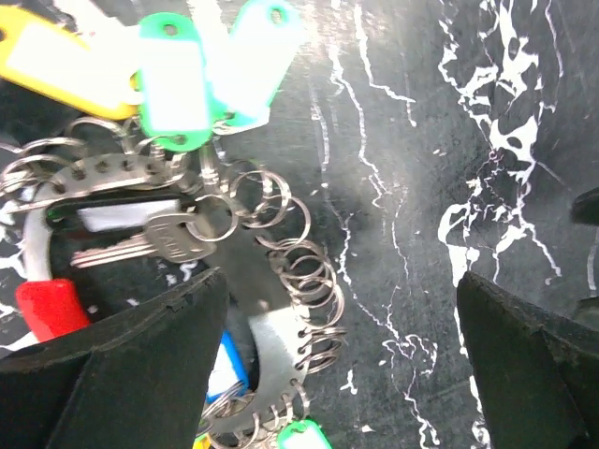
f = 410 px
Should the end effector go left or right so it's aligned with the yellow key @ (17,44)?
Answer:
left
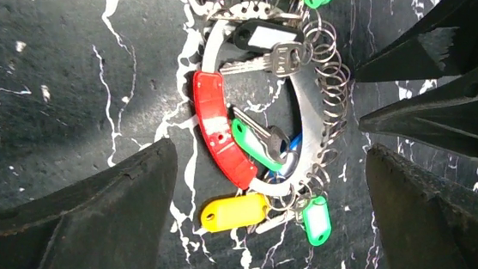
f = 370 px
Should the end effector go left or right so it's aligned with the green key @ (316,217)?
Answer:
right
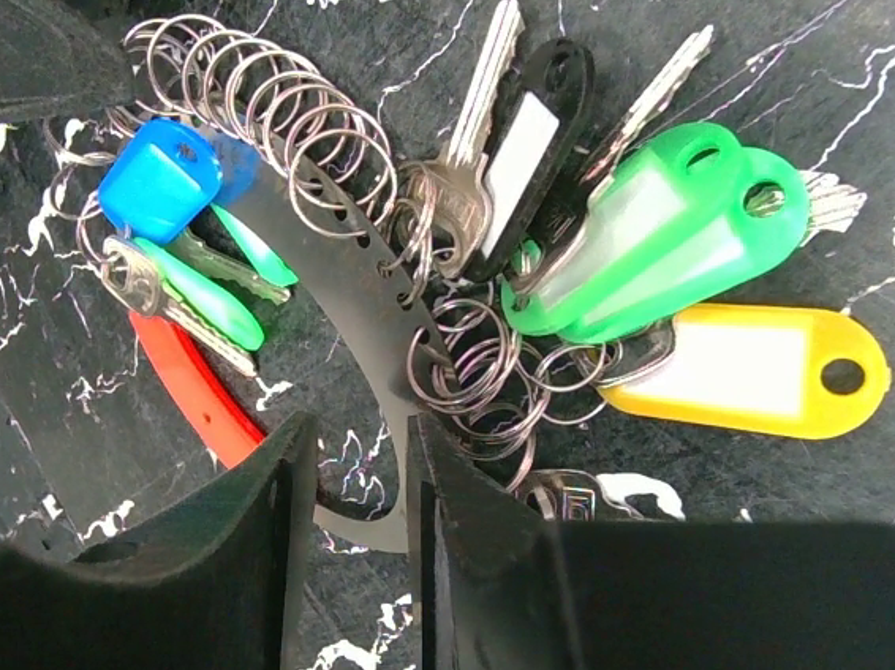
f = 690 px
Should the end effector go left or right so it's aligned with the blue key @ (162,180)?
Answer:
left
